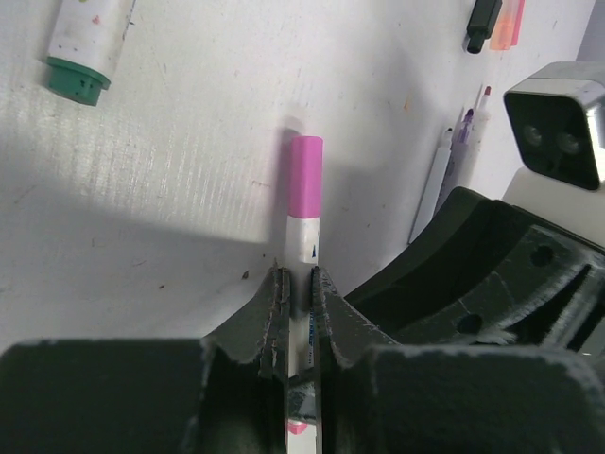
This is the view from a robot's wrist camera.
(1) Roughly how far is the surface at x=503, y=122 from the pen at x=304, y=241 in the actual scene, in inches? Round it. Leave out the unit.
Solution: 11
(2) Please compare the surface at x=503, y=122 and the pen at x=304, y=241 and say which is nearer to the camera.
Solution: pen at x=304, y=241
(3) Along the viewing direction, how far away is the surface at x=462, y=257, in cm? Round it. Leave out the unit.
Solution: 16
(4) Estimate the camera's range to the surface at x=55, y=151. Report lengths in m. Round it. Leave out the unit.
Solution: 0.09
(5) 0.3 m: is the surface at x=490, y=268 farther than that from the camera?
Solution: No
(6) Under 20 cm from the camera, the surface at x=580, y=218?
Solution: Yes
